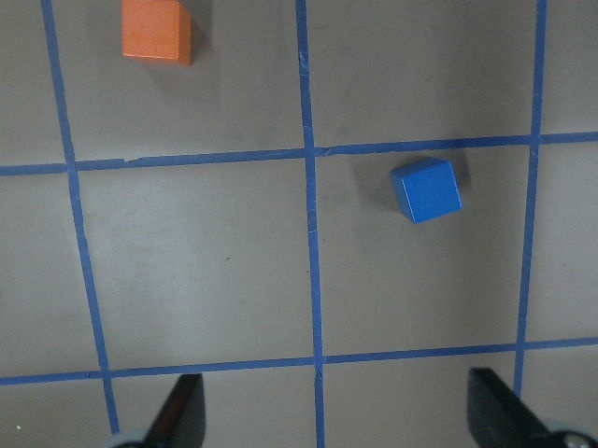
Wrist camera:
left/right distance from the fingertips to the blue block
Answer in cm.
=> 10.5 centimeters right
Along the gripper's pointing direction, how far is the fingertip plane from the blue block, in cm?
=> 26.2 centimeters
